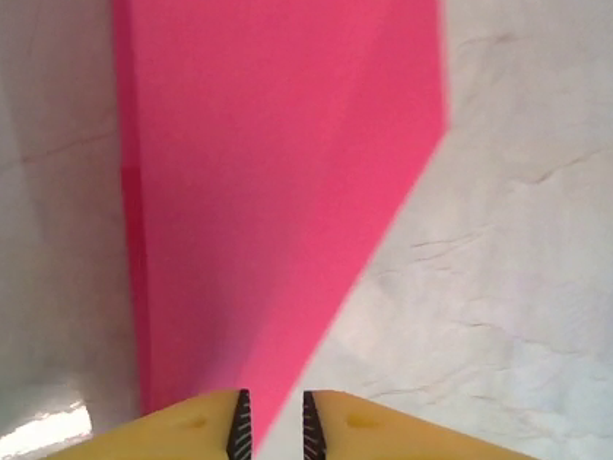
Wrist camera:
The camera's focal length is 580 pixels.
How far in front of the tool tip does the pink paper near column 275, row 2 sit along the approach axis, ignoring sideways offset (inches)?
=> 2.5 inches
